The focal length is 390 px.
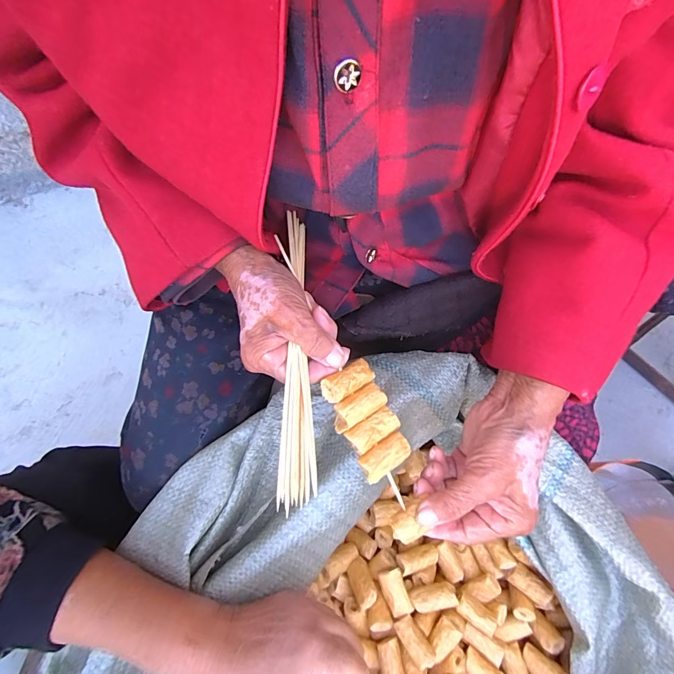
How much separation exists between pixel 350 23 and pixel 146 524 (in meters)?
0.38

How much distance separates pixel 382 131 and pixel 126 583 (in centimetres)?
34.8

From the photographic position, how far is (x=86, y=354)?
32.98 inches

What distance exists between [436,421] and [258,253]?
0.716ft

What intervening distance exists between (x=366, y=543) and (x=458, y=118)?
376 mm

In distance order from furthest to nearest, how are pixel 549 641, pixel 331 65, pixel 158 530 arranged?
pixel 549 641 → pixel 158 530 → pixel 331 65

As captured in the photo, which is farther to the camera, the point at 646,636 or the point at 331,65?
the point at 646,636

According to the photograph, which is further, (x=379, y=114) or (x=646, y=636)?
(x=646, y=636)

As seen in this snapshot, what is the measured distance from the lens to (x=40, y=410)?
2.597 ft

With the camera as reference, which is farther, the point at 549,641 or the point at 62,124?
the point at 549,641

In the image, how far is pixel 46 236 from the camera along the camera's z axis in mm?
913

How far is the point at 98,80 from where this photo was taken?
0.22 m

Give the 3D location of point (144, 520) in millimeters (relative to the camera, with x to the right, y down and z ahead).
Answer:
(-163, 156, 327)

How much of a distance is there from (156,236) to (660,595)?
1.557 ft

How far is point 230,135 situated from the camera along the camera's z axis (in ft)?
0.72

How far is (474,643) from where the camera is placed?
357 mm

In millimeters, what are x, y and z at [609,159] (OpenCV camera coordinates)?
(176, -115, 250)

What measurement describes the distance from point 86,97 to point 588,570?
51.6 centimetres

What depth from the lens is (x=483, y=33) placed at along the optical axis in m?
0.18

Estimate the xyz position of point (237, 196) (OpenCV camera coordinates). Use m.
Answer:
(-0.063, -0.088, 0.243)

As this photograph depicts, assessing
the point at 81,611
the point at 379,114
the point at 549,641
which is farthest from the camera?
the point at 549,641

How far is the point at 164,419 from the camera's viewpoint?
34.1cm

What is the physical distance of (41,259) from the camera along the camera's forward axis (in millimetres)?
894
